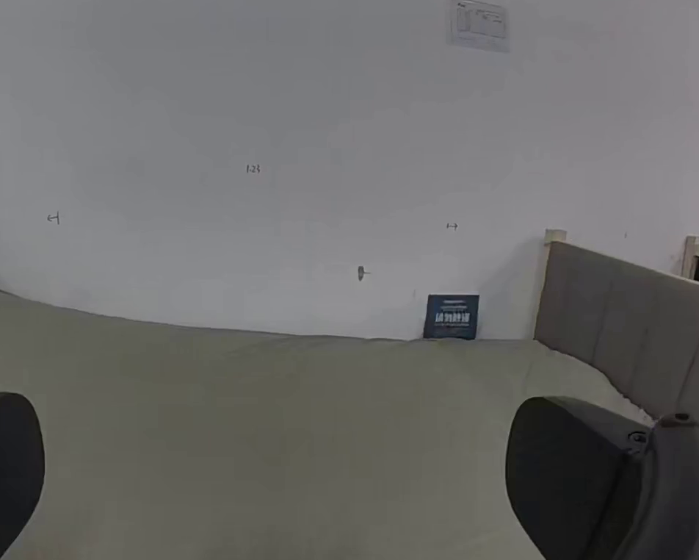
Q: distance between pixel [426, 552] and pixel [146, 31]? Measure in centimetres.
137.6 cm

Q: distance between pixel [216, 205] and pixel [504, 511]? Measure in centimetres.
101.8 cm

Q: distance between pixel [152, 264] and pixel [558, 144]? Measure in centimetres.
136.0 cm

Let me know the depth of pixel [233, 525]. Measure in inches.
19.4 in

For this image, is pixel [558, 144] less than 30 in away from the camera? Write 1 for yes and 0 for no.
0

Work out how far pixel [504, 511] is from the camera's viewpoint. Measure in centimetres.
55.8 cm

